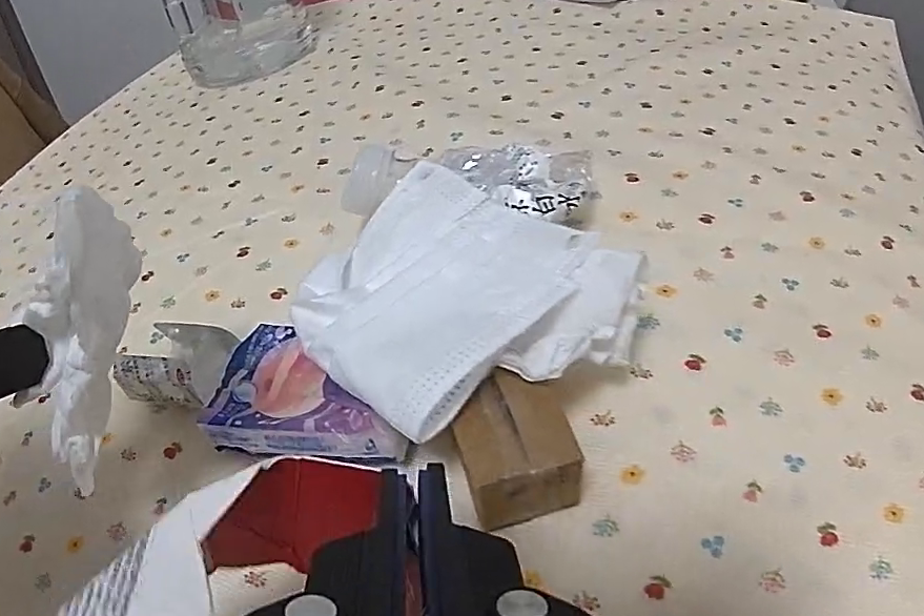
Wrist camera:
Ignore everything else; how wide is the small brown taped cardboard box at (516, 443) (cm)? No need to be exact. Digits only. 3
